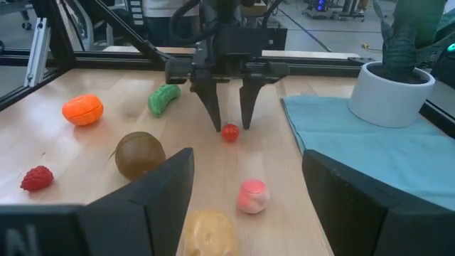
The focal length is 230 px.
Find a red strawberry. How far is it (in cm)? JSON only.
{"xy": [38, 178], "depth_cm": 24.2}
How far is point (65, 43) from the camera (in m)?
0.515
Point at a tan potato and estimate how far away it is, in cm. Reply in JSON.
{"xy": [209, 230], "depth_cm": 17.9}
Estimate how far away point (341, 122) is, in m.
0.366
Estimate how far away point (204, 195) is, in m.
0.248
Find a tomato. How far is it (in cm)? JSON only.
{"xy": [229, 131], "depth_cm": 31.5}
